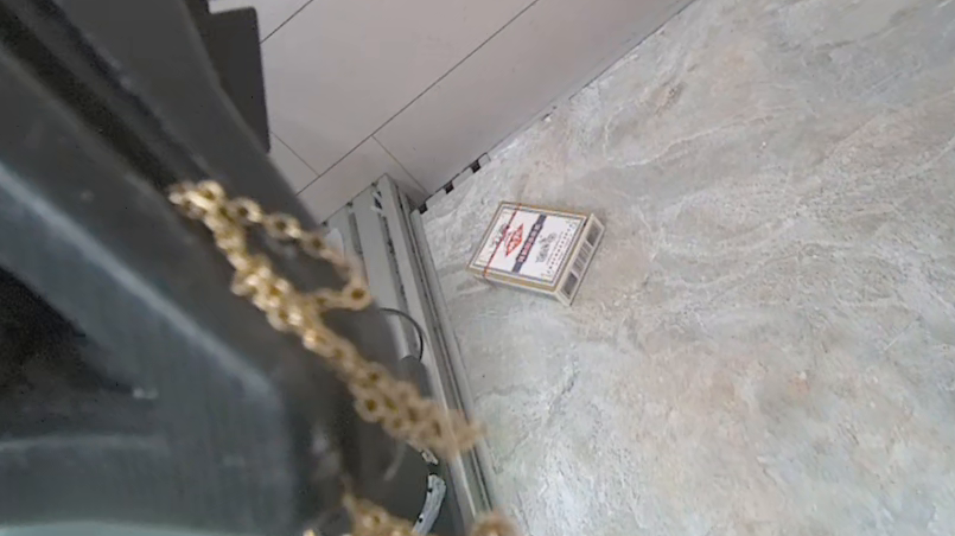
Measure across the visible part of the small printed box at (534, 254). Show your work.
True size ≈ 5.9 cm
Endpoints: (524, 289), (549, 207)
Size in pixels = √((549 − 524)² + (289 − 207)²) = 86 px
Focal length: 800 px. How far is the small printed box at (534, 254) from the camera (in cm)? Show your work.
Depth = focal length × true size ÷ size in pixels = 800 × 5.9 ÷ 86 = 54.9 cm
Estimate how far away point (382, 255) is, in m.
0.679
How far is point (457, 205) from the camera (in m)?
0.680
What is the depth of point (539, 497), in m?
0.473
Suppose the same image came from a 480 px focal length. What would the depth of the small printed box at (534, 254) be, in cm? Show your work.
Depth = focal length × true size ÷ size in pixels = 480 × 5.9 ÷ 86 = 32.9 cm
